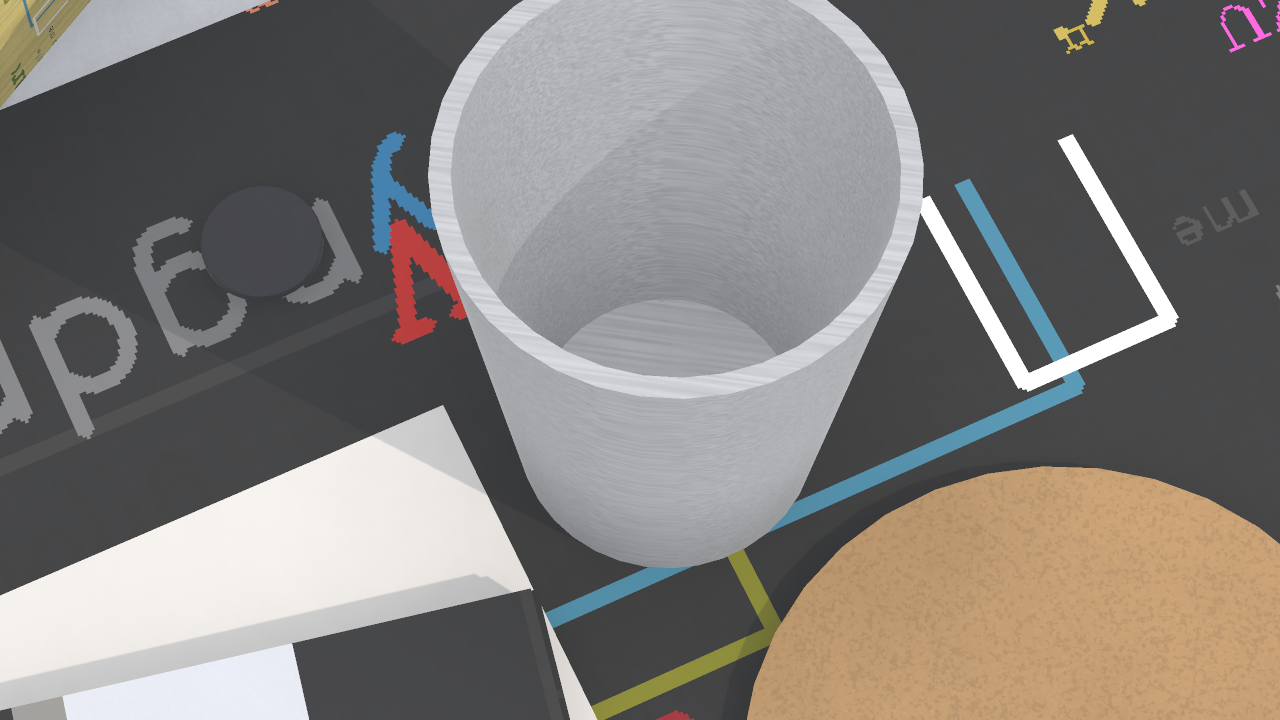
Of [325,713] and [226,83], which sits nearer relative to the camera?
[325,713]

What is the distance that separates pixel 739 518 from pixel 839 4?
101 millimetres

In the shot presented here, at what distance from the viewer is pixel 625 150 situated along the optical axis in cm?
55.3

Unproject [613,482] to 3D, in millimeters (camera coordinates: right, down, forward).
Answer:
(-4, 17, 535)

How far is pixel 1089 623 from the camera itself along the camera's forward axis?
1.871 feet

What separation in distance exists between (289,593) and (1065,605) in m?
0.117

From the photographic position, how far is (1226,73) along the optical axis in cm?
61.2

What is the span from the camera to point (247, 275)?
1.950 ft

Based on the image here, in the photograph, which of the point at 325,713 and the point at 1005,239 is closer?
the point at 325,713

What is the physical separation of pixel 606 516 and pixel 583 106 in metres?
0.061

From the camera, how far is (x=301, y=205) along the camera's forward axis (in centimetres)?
59.9

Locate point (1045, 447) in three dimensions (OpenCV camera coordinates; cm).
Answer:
(6.2, 1.3, 58.6)

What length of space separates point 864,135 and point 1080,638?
3.71 inches

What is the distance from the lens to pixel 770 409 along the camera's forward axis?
1.659 ft

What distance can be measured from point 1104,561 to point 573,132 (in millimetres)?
106

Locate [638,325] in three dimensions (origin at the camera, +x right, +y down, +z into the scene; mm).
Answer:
(0, -5, 589)

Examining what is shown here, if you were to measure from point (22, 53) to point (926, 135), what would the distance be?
144 millimetres

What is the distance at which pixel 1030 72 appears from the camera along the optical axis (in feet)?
2.007

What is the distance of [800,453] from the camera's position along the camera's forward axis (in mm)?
543

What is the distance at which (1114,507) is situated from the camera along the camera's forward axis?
57.8cm
